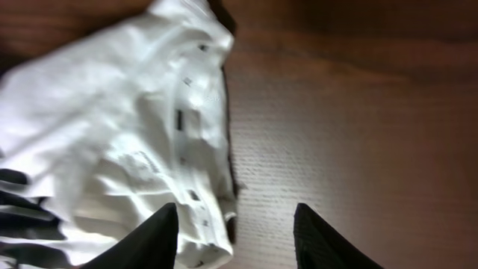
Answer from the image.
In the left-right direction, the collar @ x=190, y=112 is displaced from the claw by 3.3 cm left.
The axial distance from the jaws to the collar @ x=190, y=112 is 8.9 cm.
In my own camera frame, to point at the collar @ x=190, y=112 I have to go up.
